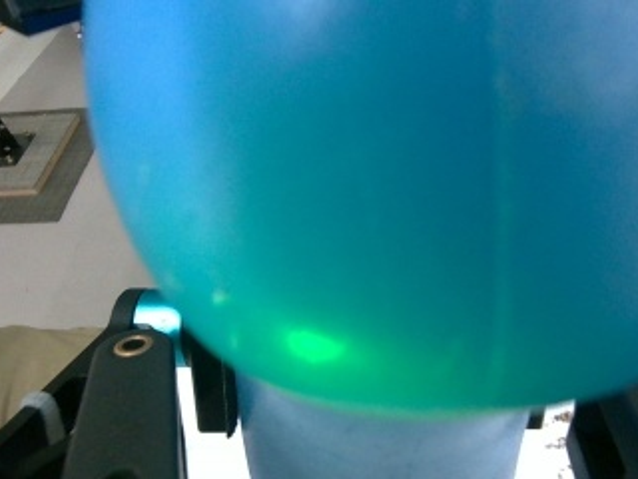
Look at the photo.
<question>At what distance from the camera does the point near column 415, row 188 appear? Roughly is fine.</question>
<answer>5 centimetres</answer>
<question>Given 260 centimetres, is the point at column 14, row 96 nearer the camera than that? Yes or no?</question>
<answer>yes</answer>
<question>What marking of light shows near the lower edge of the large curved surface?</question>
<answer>There is a bright green glowing spot near its lower edge.</answer>
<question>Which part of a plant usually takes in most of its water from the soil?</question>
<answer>The roots usually take in most of a plant's water.</answer>
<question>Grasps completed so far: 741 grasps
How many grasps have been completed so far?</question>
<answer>741 grasps have been completed so far.</answer>
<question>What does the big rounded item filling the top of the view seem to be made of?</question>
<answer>Plastic, by the look of it</answer>
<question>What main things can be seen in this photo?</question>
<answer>A rounded blue-green object, black gripper parts, a grey floor and a mat</answer>
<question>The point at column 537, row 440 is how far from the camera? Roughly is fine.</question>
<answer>23 centimetres</answer>
